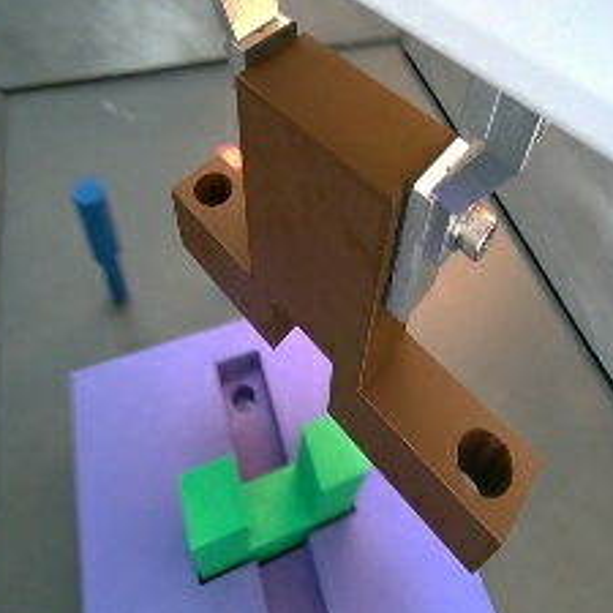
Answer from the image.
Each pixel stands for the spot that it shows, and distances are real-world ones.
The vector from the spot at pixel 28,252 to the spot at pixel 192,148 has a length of 0.19 meters.
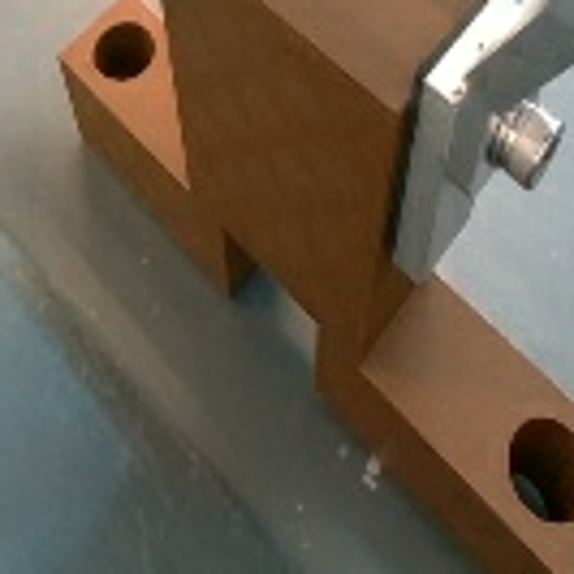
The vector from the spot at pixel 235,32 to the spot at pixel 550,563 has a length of 0.11 meters.
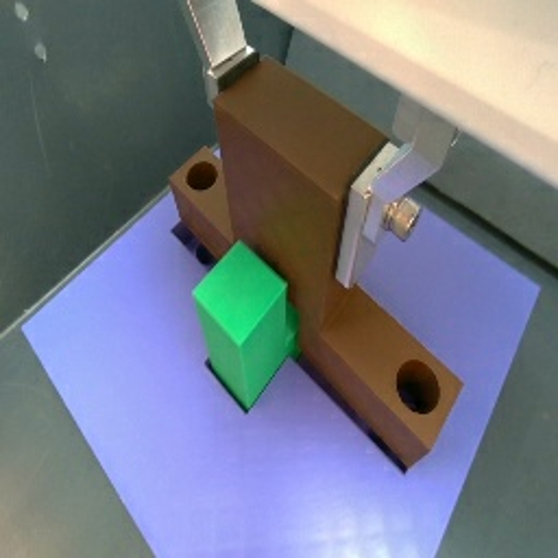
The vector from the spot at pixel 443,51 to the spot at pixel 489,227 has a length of 0.29 meters.
